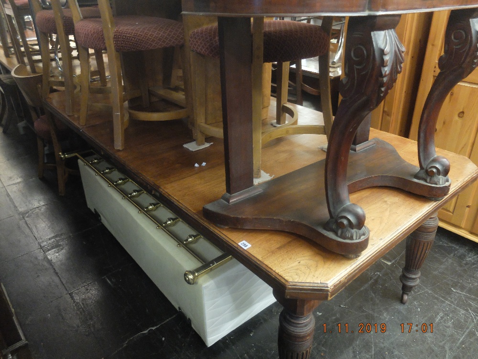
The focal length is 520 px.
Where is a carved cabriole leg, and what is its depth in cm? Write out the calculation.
Position in the image: (355, 106)
Edges: (334, 233), (378, 16)
Size in pixels = √((378 - 334)² + (233 - 16)²) = 221 px
Real size ≈ 60.3 cm
Depth = focal length × real size / size in pixels = 520 × 60.3 / 221 = 141.9 cm
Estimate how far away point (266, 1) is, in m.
1.396
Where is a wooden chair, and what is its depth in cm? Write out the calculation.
Position in the image: (273, 50)
Edges: (196, 140), (326, 21)
Size in pixels = √((326 - 196)² + (140 - 21)²) = 176 px
Real size ≈ 68.8 cm
Depth = focal length × real size / size in pixels = 520 × 68.8 / 176 = 203.3 cm
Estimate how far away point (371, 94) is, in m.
1.411
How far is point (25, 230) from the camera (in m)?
2.906
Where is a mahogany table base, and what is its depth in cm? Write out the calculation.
Position in the image: (313, 201)
Edges: (214, 222), (449, 182)
Size in pixels = √((449 - 214)² + (222 - 182)²) = 238 px
Real size ≈ 82.1 cm
Depth = focal length × real size / size in pixels = 520 × 82.1 / 238 = 179.4 cm
